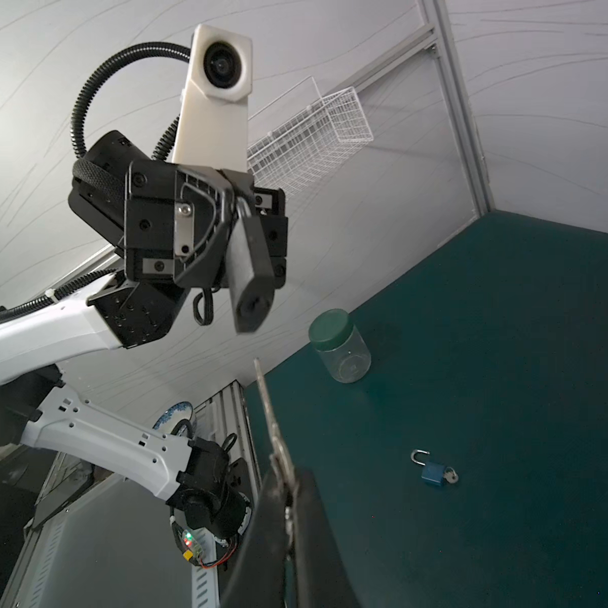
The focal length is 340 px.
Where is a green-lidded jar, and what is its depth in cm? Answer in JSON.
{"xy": [334, 336], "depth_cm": 58.4}
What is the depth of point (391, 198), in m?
0.776
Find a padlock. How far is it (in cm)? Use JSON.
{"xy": [435, 473], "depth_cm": 43.6}
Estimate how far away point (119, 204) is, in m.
0.265
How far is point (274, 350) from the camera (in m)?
0.825
